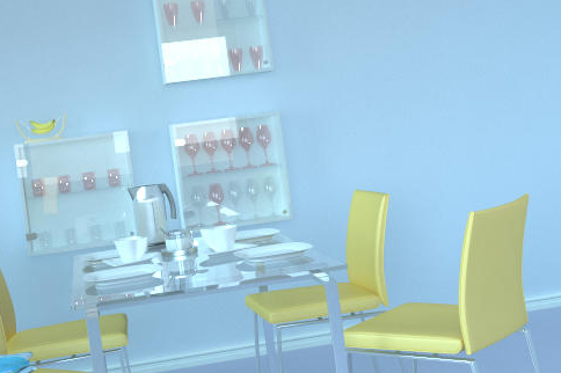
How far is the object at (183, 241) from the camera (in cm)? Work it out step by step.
Edges: (164, 243), (198, 243)
Actual size ≈ 11.2 cm
Size in the image = 198 − 164 = 34 px
Focal length ≈ 1030 px
Depth = focal length × actual size ÷ size in the image = 1030 × 11.2 ÷ 34 = 339.3 cm
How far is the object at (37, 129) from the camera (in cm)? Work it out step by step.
Edges: (17, 130), (66, 124)
Actual size ≈ 19.8 cm
Size in the image = √((66 − 17)² + (130 − 124)²) = 49 px
Depth = focal length × actual size ÷ size in the image = 1030 × 19.8 ÷ 49 = 416.2 cm
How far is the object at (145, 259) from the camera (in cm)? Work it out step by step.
Edges: (102, 261), (160, 257)
Actual size ≈ 18.6 cm
Size in the image = √((160 − 102)² + (261 − 257)²) = 58 px
Depth = focal length × actual size ÷ size in the image = 1030 × 18.6 ÷ 58 = 330.3 cm
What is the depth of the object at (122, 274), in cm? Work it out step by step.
Edges: (83, 277), (161, 269)
Actual size ≈ 22.5 cm
Size in the image = √((161 − 83)² + (277 − 269)²) = 78 px
Depth = focal length × actual size ÷ size in the image = 1030 × 22.5 ÷ 78 = 297.1 cm
